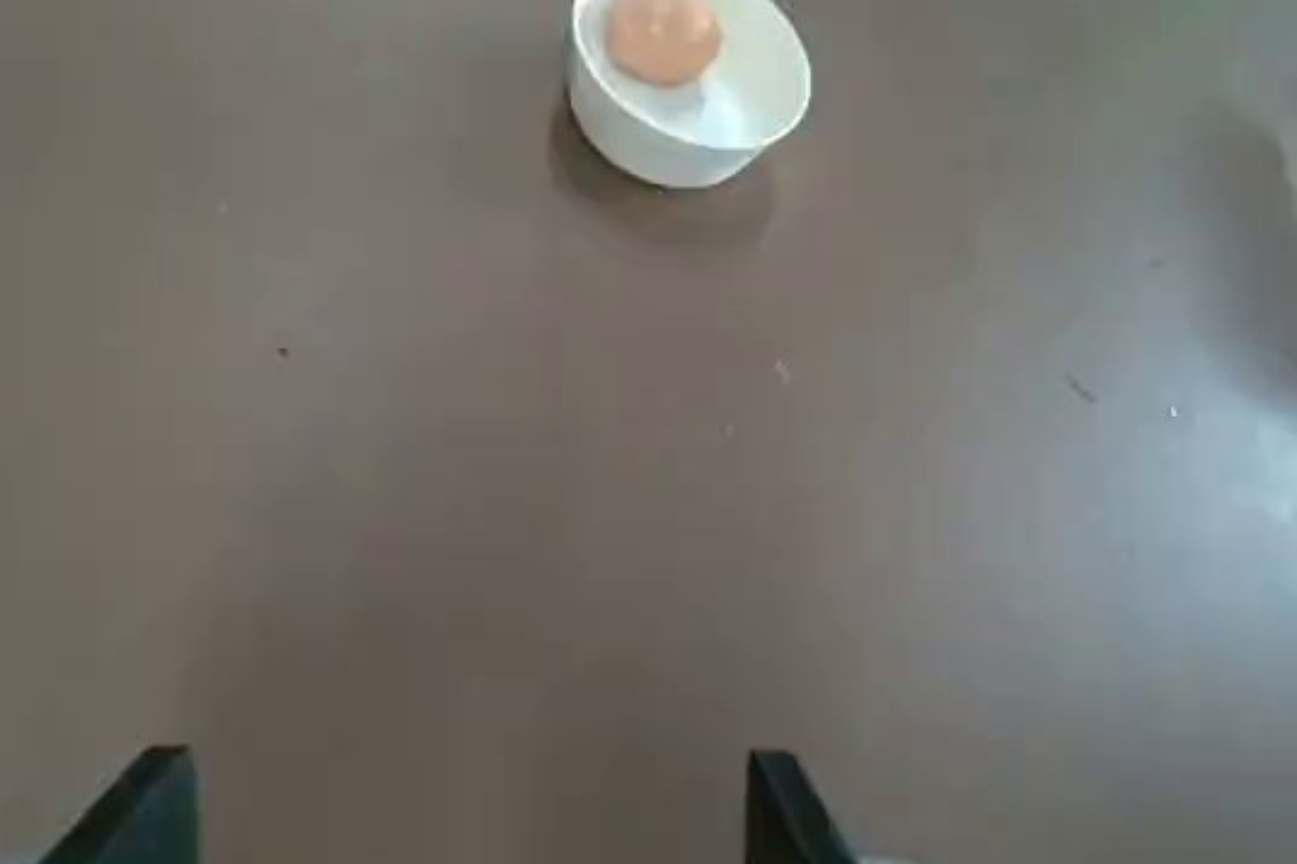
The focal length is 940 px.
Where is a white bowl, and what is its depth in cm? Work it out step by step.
Location: (671, 153)
Opposite edges: (569, 71), (809, 71)
Apparent size = 809 - 569 = 240 px
True size ~ 11.3 cm
Depth = focal length * true size / apparent size = 940 * 11.3 / 240 = 44.3 cm
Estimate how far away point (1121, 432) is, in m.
0.48
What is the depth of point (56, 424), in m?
0.35
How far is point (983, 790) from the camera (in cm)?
38.8
